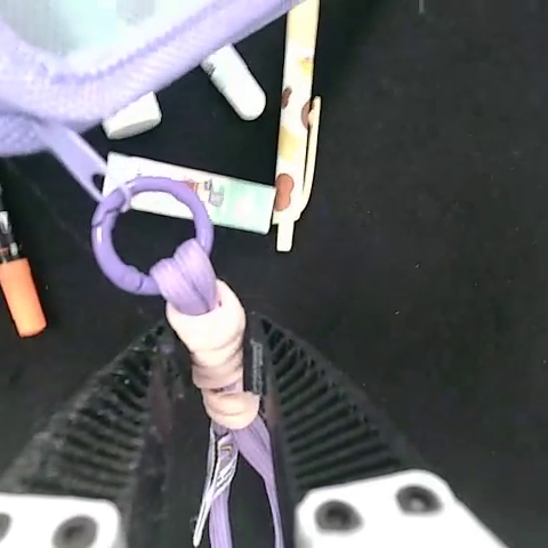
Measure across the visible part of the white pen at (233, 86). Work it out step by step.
Physical size ~ 1.3 cm
Endpoints: (223, 94), (251, 74)
Size in pixels = sqrt((251 - 223)**2 + (94 - 74)**2) = 34 px
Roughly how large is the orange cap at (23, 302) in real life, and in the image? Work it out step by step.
Physical size ~ 2.6 cm
Endpoints: (10, 261), (34, 334)
Size in pixels = sqrt((34 - 10)**2 + (334 - 261)**2) = 77 px
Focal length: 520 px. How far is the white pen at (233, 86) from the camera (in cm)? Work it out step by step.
Distance = focal length * physical size / size in pixels = 520 * 1.3 / 34 = 19.9 cm
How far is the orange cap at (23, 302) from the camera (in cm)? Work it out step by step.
Distance = focal length * physical size / size in pixels = 520 * 2.6 / 77 = 17.6 cm
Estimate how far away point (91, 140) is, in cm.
18.9
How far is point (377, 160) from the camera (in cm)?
21.4
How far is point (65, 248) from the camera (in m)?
0.190
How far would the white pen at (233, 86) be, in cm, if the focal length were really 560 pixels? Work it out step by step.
Distance = focal length * physical size / size in pixels = 560 * 1.3 / 34 = 21.4 cm
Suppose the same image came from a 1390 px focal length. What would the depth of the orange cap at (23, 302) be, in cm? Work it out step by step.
Distance = focal length * physical size / size in pixels = 1390 * 2.6 / 77 = 46.9 cm
